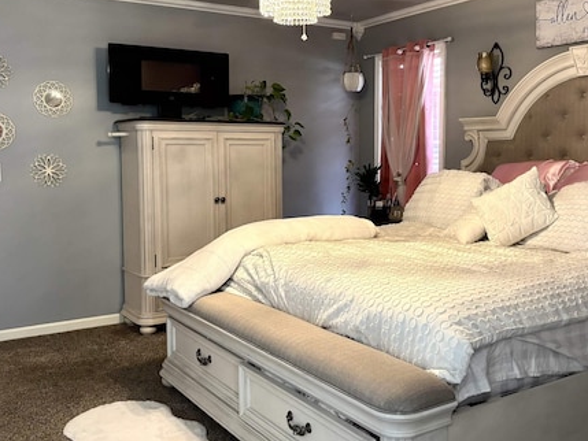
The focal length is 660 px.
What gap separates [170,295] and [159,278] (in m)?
0.14

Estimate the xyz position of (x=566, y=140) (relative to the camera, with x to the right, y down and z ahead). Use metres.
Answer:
(1.60, -0.47, 3.77)

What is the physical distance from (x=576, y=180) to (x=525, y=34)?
1.19 meters

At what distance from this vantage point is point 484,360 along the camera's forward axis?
2.04 meters

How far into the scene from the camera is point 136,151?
443 centimetres

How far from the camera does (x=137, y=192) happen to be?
175 inches

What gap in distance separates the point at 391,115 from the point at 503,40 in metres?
1.16

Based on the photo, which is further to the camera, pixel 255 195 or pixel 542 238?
pixel 255 195

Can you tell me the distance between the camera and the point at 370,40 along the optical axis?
18.0 ft

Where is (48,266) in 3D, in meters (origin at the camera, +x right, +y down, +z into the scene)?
(-1.64, 0.30, 4.55)

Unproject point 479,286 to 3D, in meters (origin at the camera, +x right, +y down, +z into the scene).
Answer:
(0.63, 0.23, 2.22)

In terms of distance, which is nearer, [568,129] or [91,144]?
[568,129]

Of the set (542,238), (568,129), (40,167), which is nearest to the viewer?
(542,238)

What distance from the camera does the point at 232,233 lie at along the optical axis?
3234 millimetres

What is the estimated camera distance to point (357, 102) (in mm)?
5667

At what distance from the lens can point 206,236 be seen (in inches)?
182

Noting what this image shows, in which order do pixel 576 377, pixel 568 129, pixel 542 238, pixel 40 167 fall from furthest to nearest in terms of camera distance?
pixel 40 167
pixel 568 129
pixel 542 238
pixel 576 377

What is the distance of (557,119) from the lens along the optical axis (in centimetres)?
380

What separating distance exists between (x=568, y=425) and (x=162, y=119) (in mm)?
3116

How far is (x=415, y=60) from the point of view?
487 cm

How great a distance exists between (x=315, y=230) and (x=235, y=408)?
99 cm

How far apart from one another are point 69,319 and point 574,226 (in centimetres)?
337
